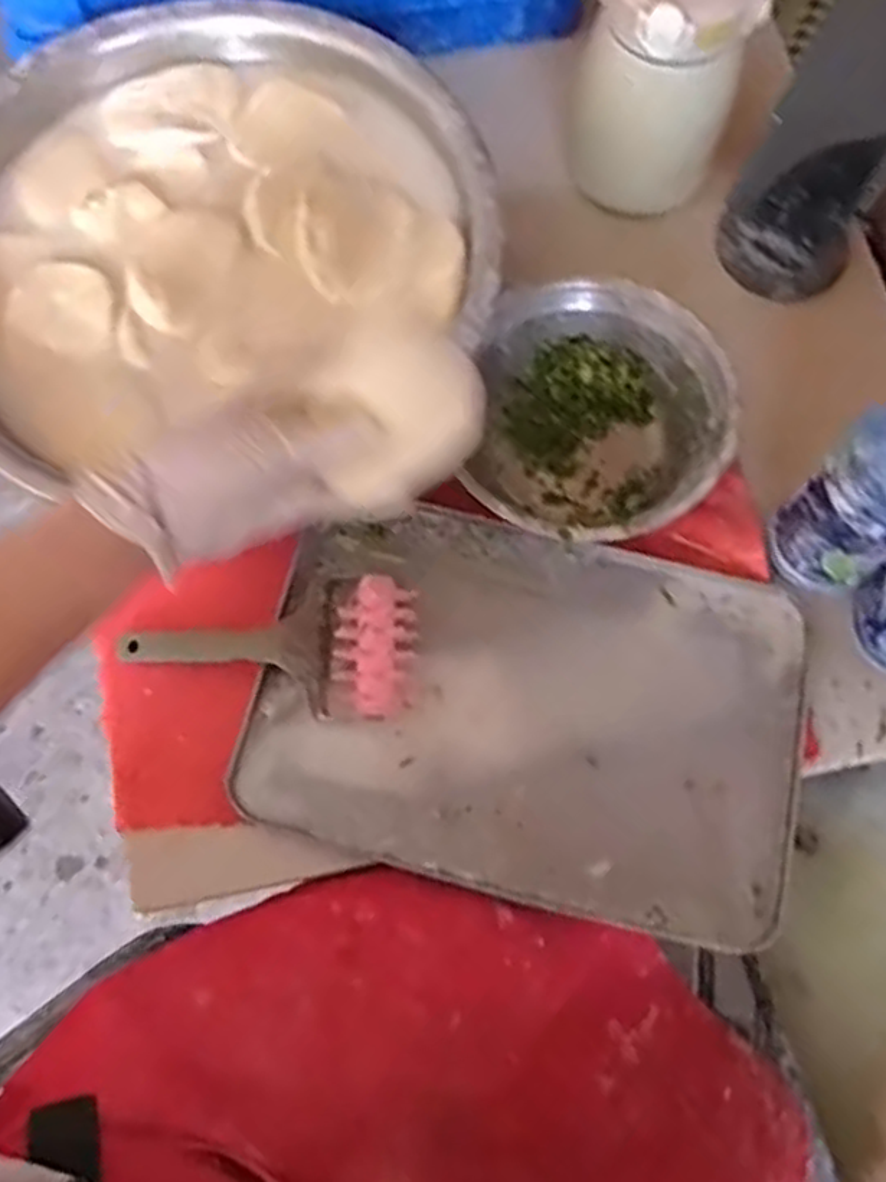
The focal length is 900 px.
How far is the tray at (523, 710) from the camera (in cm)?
57.8
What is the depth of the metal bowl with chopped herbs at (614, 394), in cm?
60.9
